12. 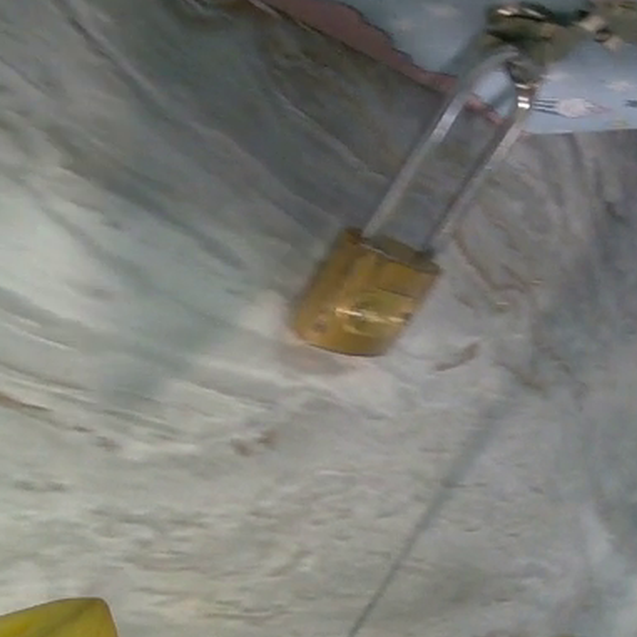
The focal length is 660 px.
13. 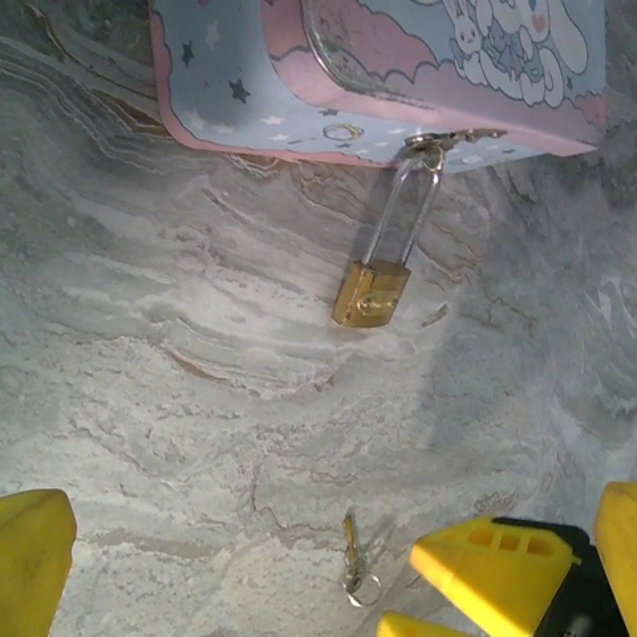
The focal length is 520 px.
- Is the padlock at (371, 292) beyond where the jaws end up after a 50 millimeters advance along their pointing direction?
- yes
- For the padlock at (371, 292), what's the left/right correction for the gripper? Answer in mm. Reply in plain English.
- Should be 16 millimeters right.
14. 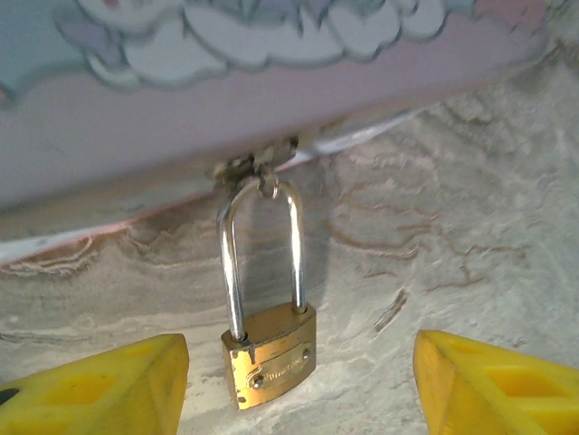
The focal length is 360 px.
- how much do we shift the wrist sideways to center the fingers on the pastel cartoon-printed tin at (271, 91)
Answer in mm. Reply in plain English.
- From here, 4 millimeters left.
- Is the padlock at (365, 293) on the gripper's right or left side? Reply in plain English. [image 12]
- From what I can see, left.
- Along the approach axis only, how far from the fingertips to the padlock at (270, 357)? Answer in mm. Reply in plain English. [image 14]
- 7 millimeters from the fingertips.
